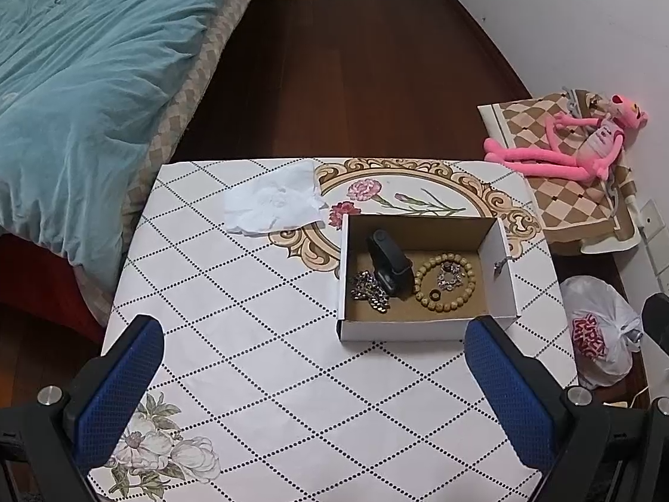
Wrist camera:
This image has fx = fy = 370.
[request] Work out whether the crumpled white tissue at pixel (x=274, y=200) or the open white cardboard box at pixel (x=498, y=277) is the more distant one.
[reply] The crumpled white tissue.
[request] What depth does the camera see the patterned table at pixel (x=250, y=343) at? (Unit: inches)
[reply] Approx. 14.8 in.
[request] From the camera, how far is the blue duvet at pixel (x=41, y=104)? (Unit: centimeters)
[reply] Approx. 40.4 cm.
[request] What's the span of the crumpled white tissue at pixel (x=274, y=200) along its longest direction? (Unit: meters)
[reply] Approx. 0.133 m.
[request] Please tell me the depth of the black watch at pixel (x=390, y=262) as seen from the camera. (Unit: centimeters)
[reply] Approx. 37.1 cm.
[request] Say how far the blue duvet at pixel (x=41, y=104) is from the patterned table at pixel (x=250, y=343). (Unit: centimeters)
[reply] Approx. 43.7 cm.
